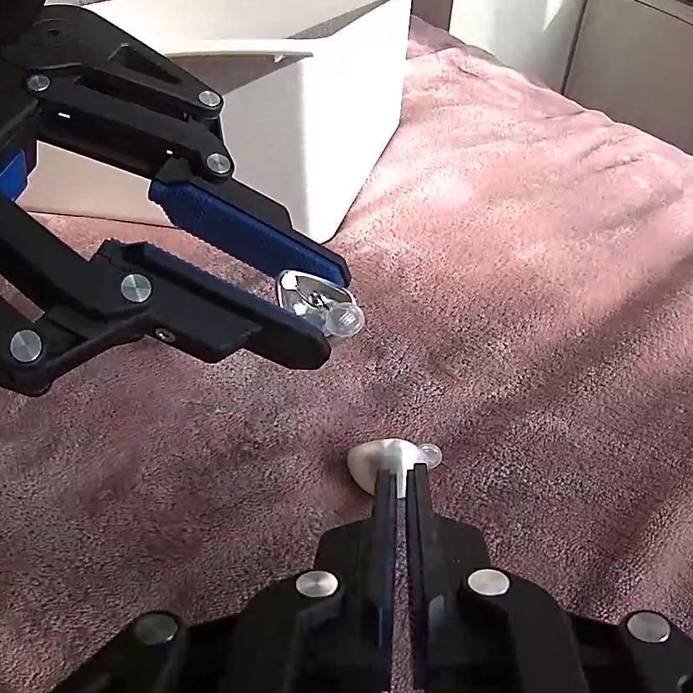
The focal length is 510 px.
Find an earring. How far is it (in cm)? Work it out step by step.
Position in the image: (310, 298)
Edge pixels: (281, 274), (361, 330)
Span in pixels = sqrt((361 - 281)**2 + (330 - 274)**2) = 98 px
Physical span ~ 2.7 cm
Depth = focal length * physical span / span in pixels = 510 * 2.7 / 98 = 14.1 cm
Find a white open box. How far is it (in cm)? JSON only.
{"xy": [317, 72], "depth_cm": 16.8}
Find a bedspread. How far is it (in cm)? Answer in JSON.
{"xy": [568, 313], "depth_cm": 20.7}
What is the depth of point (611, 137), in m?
0.327
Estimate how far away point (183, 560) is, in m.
0.128
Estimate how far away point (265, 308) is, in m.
0.117
